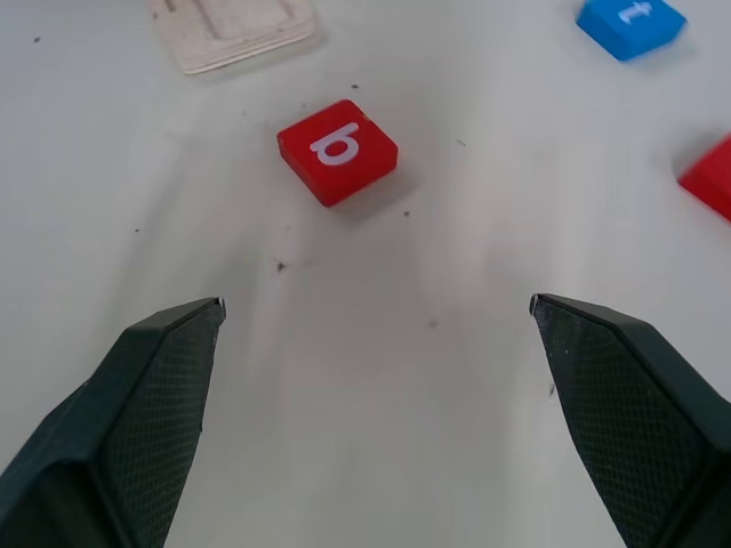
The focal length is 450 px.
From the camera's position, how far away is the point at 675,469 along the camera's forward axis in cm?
6.0

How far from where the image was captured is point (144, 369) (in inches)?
2.60

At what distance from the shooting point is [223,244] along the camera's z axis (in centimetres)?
16.2

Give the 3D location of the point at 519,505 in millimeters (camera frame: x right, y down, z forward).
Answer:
(43, 62, 118)

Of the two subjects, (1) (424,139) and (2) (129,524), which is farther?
(1) (424,139)

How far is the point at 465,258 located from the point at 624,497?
95 mm

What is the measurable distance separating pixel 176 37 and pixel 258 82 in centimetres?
5.2

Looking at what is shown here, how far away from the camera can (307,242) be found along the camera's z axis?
0.161m

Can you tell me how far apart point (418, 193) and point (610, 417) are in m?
0.111

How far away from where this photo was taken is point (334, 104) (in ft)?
0.594

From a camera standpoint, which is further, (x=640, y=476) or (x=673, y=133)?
(x=673, y=133)

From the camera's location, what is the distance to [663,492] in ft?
0.204

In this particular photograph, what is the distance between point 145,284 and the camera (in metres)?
0.155

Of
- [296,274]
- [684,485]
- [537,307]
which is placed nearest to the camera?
[684,485]

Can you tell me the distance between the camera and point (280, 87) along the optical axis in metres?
0.194

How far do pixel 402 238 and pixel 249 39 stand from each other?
4.93 inches

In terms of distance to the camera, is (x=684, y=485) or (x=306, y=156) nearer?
(x=684, y=485)

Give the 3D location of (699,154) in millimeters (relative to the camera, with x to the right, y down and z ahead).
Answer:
(136, -48, 178)

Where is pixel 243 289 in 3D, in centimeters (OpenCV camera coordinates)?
(-3.9, 0.5, 15.4)

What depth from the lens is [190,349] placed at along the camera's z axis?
83 mm

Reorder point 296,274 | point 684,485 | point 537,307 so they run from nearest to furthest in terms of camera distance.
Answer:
point 684,485 → point 537,307 → point 296,274

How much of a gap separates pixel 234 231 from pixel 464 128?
0.100 metres

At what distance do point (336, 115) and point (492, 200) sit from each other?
0.227 feet
